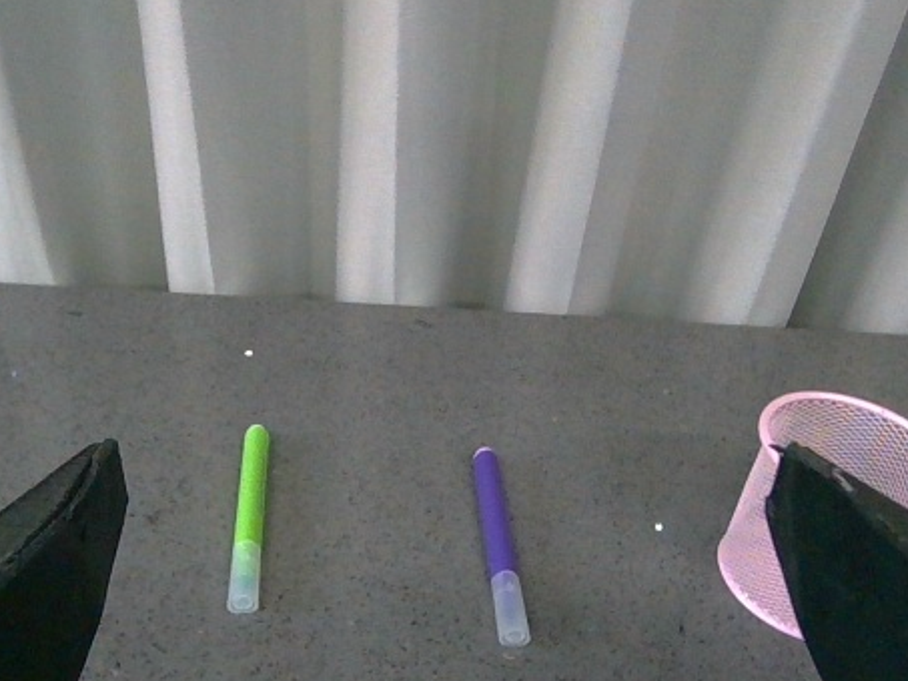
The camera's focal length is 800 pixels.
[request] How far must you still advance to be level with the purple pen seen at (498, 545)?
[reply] 24.3 cm
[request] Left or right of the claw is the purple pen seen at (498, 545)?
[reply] right
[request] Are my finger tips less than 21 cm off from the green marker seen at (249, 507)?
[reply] no
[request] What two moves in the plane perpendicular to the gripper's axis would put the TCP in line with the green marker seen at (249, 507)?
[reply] left: 7.6 cm / down: 25.9 cm
